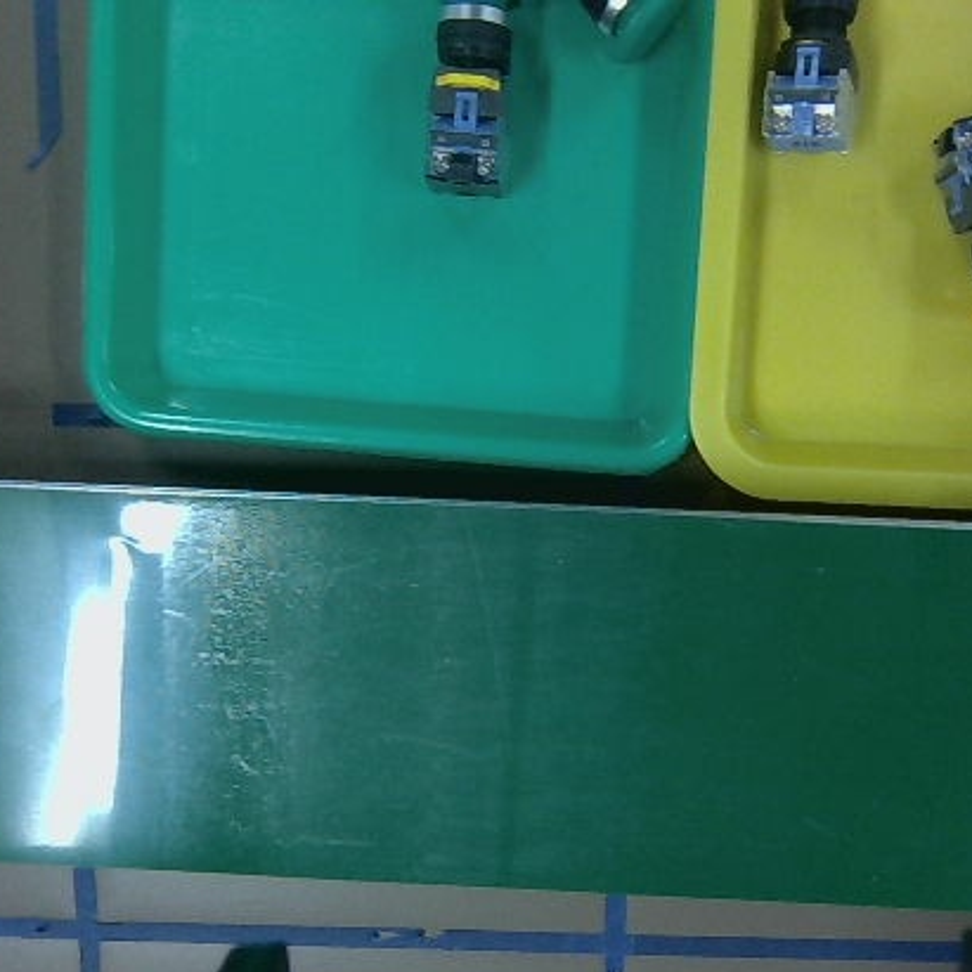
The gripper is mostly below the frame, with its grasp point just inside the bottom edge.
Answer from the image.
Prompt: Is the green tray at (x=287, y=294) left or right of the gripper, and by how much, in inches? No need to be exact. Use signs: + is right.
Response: -5

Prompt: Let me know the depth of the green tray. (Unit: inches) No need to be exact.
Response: 18

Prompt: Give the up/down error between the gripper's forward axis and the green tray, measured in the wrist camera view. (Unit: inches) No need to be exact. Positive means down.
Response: -5

